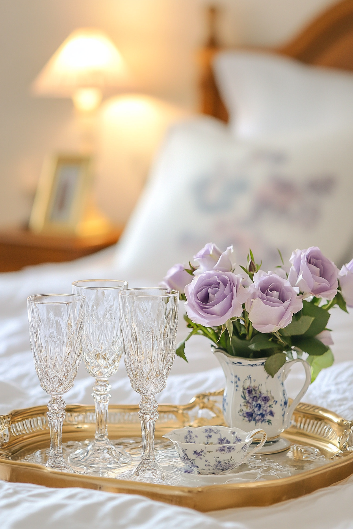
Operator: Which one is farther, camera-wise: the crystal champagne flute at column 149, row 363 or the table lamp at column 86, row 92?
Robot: the table lamp
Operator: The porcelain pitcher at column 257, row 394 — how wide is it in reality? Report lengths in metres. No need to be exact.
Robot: 0.10m
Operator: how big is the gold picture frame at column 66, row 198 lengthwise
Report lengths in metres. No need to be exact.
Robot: 0.18m
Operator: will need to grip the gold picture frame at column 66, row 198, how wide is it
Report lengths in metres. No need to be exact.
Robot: 0.13m
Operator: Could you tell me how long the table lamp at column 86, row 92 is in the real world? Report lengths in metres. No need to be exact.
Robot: 0.45m
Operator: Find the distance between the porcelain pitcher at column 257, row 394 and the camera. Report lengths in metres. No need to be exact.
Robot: 0.99m
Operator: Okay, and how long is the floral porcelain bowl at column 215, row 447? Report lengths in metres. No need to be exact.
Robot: 0.10m
